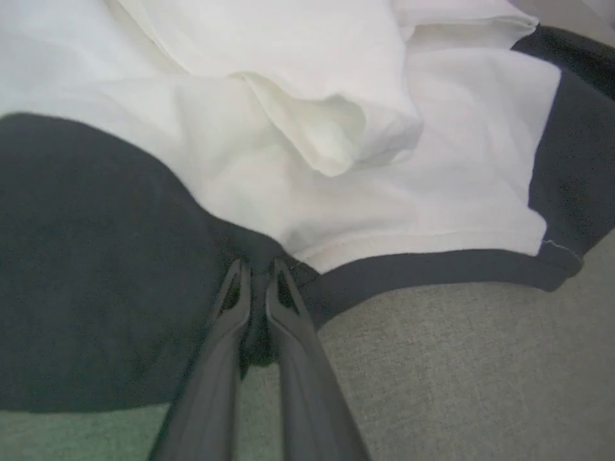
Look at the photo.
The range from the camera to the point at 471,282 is 149 mm.
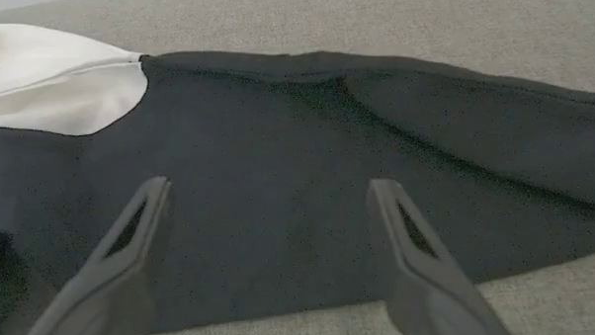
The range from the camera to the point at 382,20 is 288 mm.
